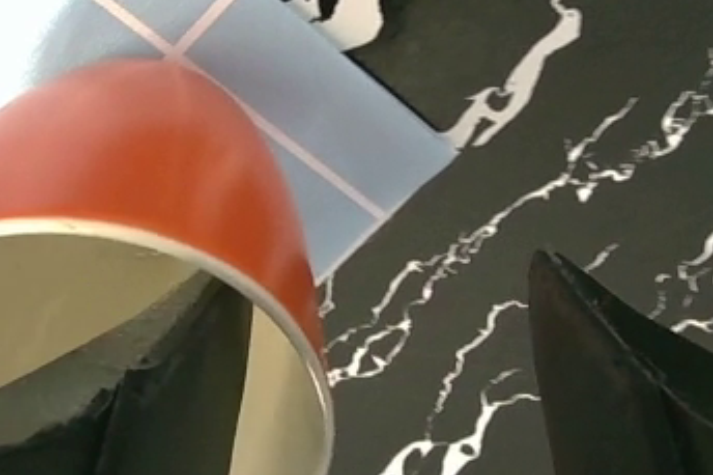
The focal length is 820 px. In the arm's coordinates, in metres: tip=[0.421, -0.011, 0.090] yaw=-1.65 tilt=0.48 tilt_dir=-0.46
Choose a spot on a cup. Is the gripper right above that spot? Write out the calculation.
Cup: pixel (125, 179)
Where the gripper would land: (336, 115)
Error right in the image ~ -0.042 m
Error up in the image ~ 0.027 m, after correcting for the viewing angle (in raw pixels, the point is below the landing spot)
Image right, in the arm's axes = (cos(yaw), sin(yaw)) = (cos(-1.65), sin(-1.65)) = (-0.079, -0.997)
Image up, in the arm's axes = (-sin(yaw), cos(yaw)) = (0.997, -0.079)
Move = error right * image right + error up * image up = -0.042 * (-0.079, -0.997) + 0.027 * (0.997, -0.079) = (0.030, 0.040) m
New position = tip + move = (0.421, -0.011) + (0.030, 0.040) = (0.451, 0.029) m
Length of the move = sqrt(0.030**2 + 0.040**2) = 0.050 m
Lined up (within 0.02 m)? 0.050 >= 0.02, so no
